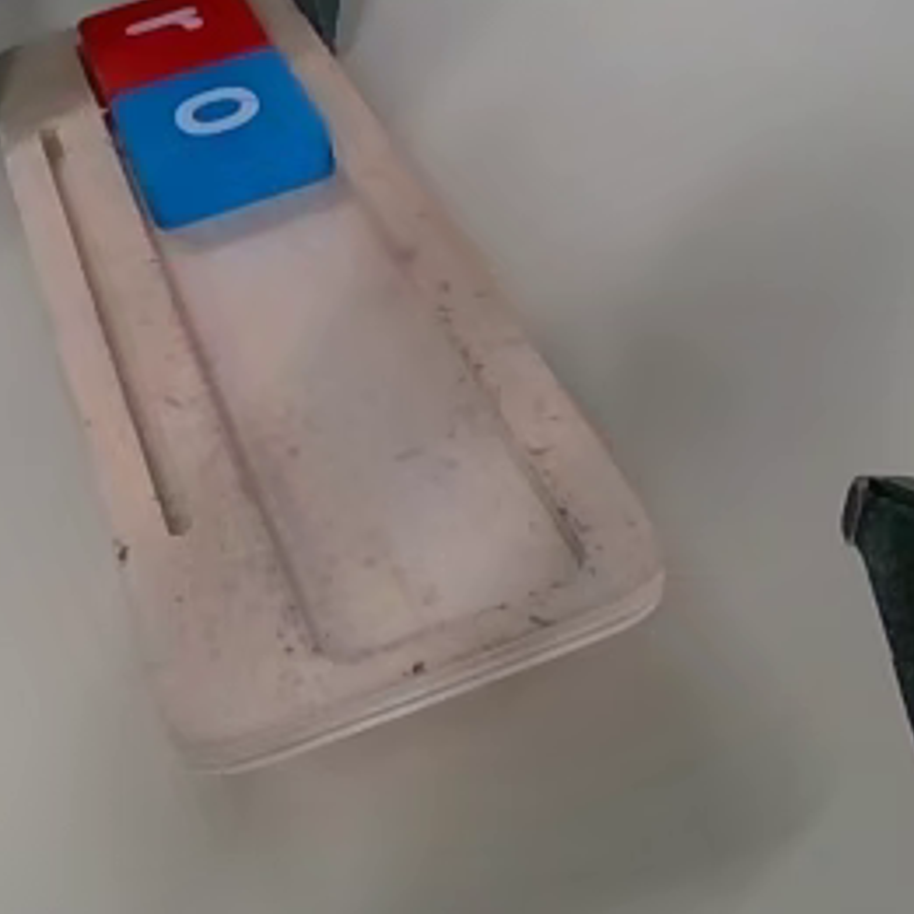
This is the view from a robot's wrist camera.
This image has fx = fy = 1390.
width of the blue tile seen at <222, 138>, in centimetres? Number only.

3.3

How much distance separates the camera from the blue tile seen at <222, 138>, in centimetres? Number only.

23.4

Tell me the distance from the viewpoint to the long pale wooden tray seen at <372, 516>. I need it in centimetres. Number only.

18.2

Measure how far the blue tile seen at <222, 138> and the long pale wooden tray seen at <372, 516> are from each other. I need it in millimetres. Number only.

83

